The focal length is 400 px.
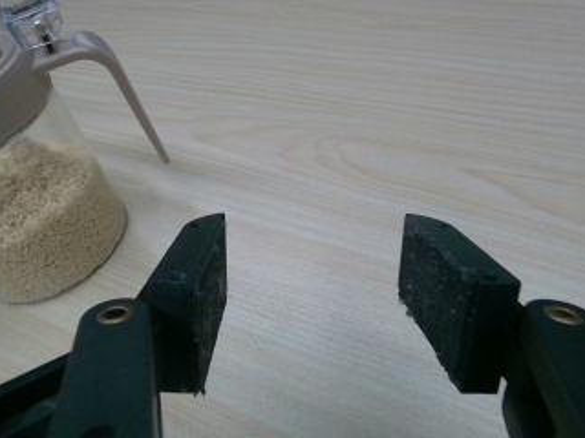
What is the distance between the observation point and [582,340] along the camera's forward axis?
2.38 inches

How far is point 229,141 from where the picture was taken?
0.804ft

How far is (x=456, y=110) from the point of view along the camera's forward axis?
0.25 meters

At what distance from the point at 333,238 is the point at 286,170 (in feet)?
0.18

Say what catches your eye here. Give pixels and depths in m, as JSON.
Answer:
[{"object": "jar", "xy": [6, 174], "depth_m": 0.137}]

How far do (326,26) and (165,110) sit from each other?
161 mm

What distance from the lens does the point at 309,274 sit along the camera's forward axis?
6.94 inches

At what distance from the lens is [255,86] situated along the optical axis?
0.937 feet

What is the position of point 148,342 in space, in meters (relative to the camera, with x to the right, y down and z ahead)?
(-0.022, 0.019, 0.059)

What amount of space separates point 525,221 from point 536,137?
0.07 metres

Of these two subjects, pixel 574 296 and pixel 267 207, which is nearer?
pixel 574 296

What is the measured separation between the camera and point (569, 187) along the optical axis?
19.7 centimetres

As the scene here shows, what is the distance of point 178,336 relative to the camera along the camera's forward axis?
0.231 ft

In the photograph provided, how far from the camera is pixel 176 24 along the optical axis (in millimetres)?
374

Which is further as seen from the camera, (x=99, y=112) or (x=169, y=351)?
(x=99, y=112)

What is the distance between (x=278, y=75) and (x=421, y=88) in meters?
0.10

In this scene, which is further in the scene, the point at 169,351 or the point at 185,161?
the point at 185,161

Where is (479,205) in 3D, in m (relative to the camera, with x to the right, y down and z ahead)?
(0.090, -0.007, 0.194)
